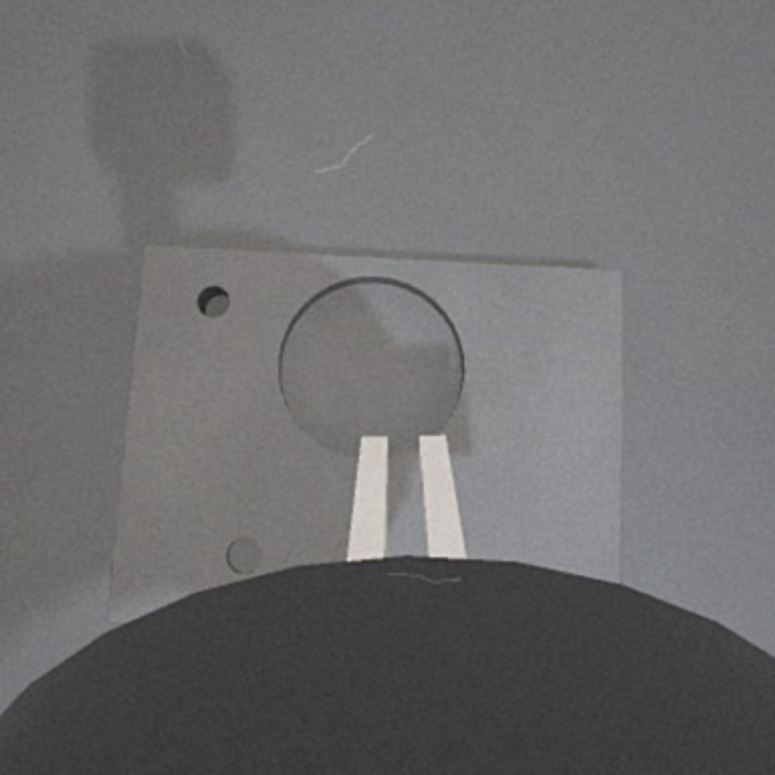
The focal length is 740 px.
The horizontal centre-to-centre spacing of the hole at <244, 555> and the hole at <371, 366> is 0.056 m.
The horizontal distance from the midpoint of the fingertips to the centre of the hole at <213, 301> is 0.063 m.
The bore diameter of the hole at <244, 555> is 0.009 m.
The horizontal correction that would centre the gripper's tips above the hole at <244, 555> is 0.044 m.
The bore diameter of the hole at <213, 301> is 0.008 m.
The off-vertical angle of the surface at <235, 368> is 90 degrees.
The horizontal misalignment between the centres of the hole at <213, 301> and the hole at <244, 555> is 0.065 m.
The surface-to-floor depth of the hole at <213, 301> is 0.010 m.
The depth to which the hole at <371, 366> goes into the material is 0.006 m.
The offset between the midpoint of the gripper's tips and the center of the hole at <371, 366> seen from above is 0.025 m.
